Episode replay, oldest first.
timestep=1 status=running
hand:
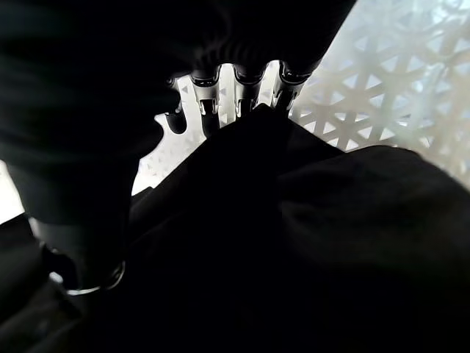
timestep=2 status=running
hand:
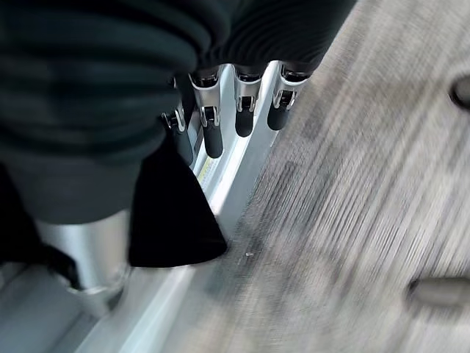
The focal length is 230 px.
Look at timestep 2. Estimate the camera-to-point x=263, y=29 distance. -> Point x=263, y=29 sits about 0.06 m away.
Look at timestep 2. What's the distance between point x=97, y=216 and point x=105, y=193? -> Somewhere around 0.01 m.
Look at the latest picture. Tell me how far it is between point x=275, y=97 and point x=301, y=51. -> It's about 0.07 m.
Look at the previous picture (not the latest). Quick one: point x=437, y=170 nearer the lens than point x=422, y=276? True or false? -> false
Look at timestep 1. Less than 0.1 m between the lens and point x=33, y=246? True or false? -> true
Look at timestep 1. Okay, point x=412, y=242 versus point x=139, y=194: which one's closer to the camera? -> Point x=412, y=242 is nearer.
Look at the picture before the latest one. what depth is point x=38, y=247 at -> It's about 0.07 m away.
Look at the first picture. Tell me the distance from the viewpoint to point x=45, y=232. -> About 0.06 m from the camera.
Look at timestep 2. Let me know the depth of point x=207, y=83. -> Depth: 0.15 m.
